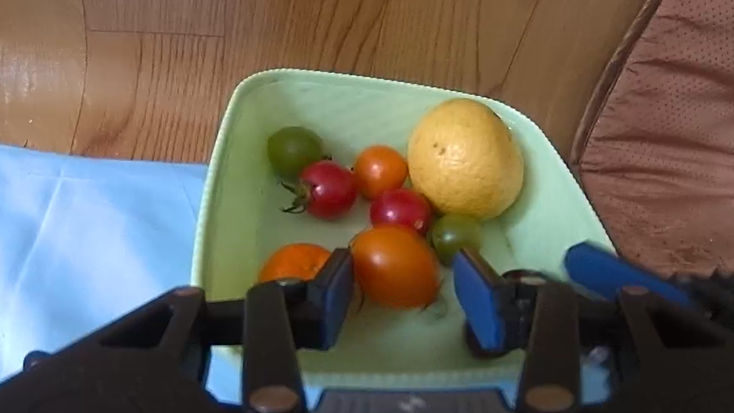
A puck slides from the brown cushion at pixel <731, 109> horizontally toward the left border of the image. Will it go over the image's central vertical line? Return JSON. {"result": "yes"}
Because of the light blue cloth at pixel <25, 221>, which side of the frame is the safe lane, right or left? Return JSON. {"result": "right"}
